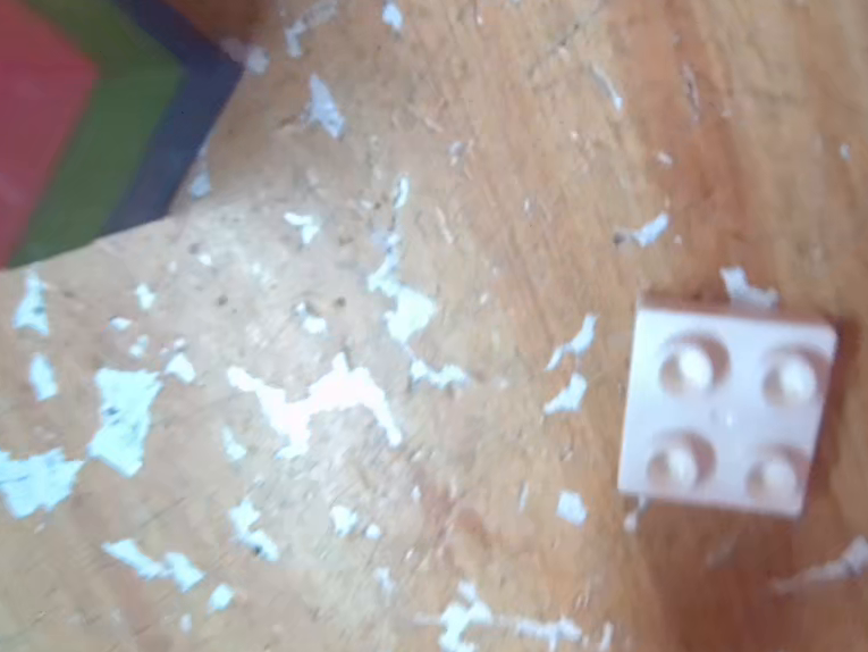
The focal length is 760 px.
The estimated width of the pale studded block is 1.3 inches.
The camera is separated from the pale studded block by 4.9 inches.
